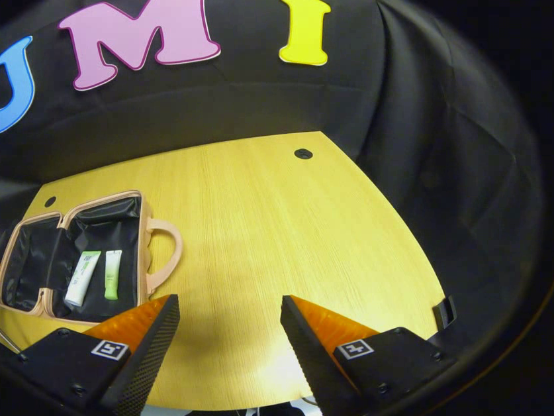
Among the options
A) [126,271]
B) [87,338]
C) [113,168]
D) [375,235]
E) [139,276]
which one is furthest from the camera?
[113,168]

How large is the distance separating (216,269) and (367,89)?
79.1cm

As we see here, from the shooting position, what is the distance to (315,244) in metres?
0.411

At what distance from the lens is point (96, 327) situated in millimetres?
64

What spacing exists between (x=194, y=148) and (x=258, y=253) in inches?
17.23

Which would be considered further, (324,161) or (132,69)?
(324,161)

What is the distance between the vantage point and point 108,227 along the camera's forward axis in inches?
14.59

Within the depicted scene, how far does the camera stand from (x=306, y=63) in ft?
1.519

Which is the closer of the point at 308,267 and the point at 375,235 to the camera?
the point at 308,267

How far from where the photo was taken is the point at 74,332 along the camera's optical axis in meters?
0.046

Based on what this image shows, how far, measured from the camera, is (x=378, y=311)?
0.316m

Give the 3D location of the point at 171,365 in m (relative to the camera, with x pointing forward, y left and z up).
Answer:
(0.212, 0.141, -0.281)

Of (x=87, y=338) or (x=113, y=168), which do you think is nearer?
(x=87, y=338)

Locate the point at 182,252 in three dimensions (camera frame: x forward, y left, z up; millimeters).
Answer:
(364, 175, -97)

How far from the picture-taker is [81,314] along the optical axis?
0.211m

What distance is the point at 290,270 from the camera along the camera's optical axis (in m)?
0.367

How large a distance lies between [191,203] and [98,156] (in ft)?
1.181

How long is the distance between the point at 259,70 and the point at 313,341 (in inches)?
23.31

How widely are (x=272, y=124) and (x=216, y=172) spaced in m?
0.254

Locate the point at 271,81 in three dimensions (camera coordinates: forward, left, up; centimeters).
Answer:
(48.2, -0.9, 38.4)

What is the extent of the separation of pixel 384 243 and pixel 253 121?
50.7 centimetres

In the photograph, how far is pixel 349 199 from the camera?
50.8 cm

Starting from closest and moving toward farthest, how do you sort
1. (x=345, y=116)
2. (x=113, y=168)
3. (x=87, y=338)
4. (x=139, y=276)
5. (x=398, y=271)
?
(x=87, y=338), (x=139, y=276), (x=398, y=271), (x=113, y=168), (x=345, y=116)
